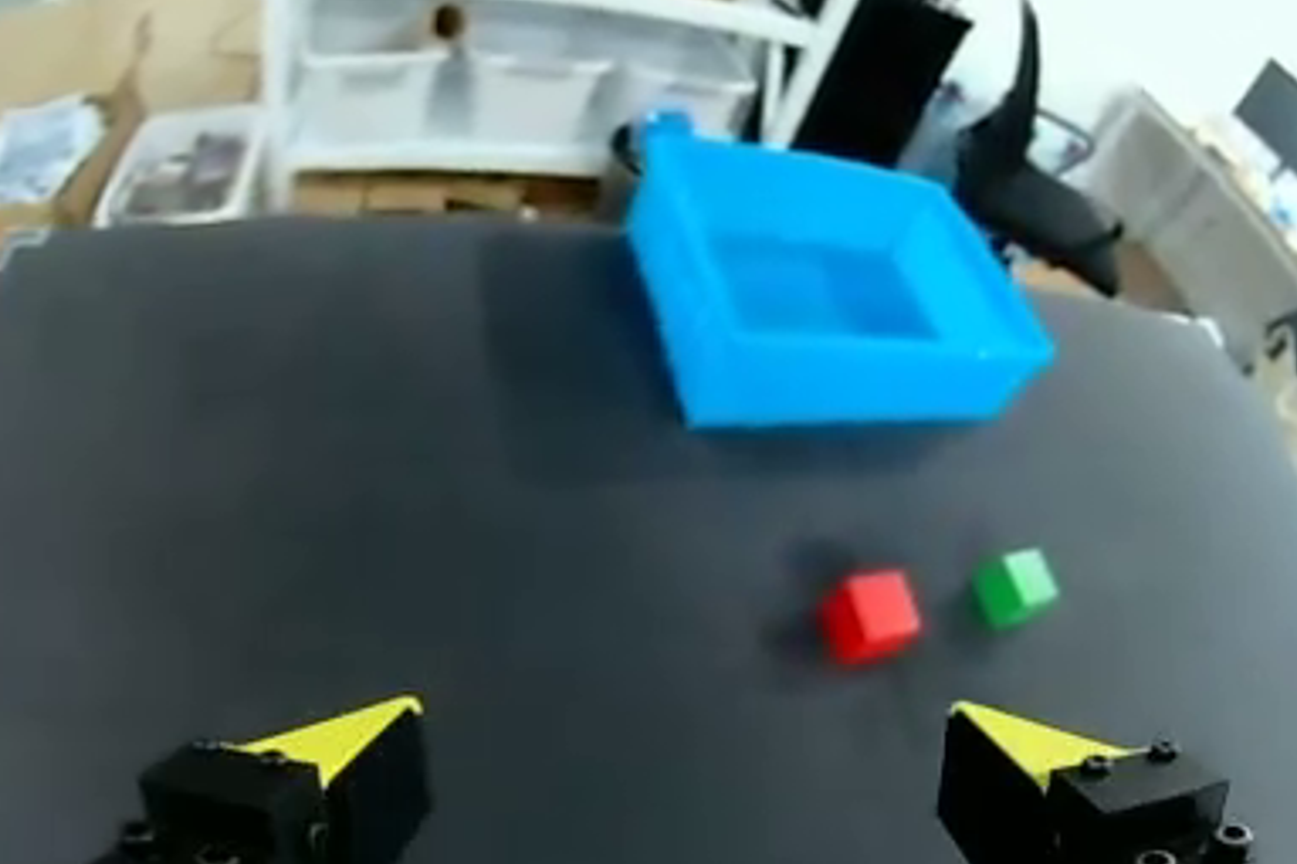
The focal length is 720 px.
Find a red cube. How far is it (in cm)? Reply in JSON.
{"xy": [868, 618], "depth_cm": 29.6}
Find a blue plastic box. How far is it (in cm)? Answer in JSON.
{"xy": [824, 289], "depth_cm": 46.4}
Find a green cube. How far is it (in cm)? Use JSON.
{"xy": [1017, 587], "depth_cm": 33.3}
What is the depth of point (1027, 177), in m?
1.428
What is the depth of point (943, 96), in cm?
175.0
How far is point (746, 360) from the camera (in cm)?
32.6
